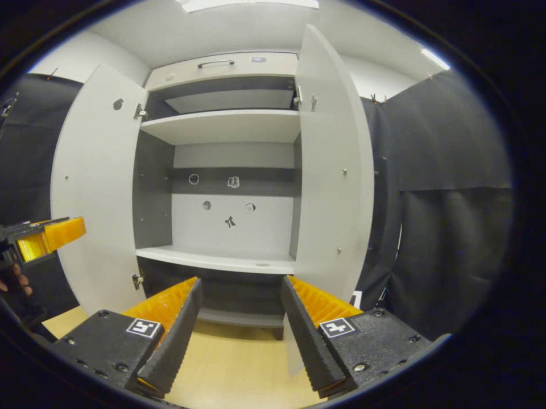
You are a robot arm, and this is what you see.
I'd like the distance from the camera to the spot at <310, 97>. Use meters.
Roughly 0.299 meters.
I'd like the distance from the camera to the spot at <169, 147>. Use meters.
Roughly 0.606 meters.
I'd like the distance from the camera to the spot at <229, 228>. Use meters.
Roughly 0.703 meters.
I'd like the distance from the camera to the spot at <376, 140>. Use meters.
Roughly 0.934 meters.
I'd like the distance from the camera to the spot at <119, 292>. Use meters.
Roughly 0.307 meters.
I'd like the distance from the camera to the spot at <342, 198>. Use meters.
Roughly 0.201 meters.
